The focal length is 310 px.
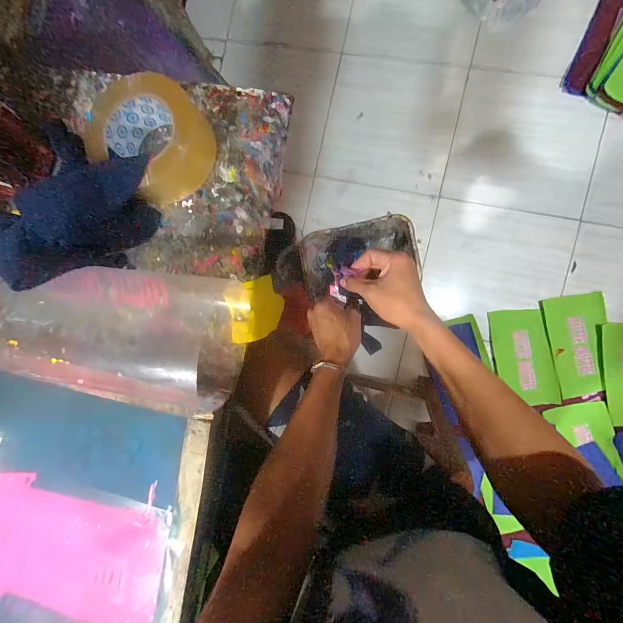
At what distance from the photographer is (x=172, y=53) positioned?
2.628 feet

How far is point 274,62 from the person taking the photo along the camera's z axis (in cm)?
103.9

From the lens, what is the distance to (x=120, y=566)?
39.5cm

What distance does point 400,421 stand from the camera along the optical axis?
3.226 feet

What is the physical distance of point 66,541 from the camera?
417 mm

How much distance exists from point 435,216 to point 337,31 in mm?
700

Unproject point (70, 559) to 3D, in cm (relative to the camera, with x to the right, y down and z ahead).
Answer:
(-32.3, 33.1, 41.6)

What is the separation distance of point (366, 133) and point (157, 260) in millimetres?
909

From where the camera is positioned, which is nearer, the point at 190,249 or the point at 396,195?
the point at 190,249

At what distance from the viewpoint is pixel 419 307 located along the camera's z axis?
0.37 meters

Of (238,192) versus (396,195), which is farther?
(396,195)

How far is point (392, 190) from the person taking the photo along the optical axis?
1.01 m

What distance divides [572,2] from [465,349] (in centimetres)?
126.9

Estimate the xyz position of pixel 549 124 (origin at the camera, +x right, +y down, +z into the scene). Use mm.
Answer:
(724, -571, 925)

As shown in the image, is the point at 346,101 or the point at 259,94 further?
the point at 346,101

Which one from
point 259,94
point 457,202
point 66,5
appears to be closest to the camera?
point 259,94

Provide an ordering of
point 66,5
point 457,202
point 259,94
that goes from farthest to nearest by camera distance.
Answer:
point 457,202 → point 66,5 → point 259,94

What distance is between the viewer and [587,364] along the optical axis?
910 millimetres

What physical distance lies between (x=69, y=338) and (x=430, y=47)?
1278mm

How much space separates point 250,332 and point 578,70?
4.192 feet

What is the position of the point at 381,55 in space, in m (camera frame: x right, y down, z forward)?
(0.235, -0.854, 1.020)

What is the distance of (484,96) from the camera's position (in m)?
0.97

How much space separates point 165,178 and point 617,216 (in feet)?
4.16
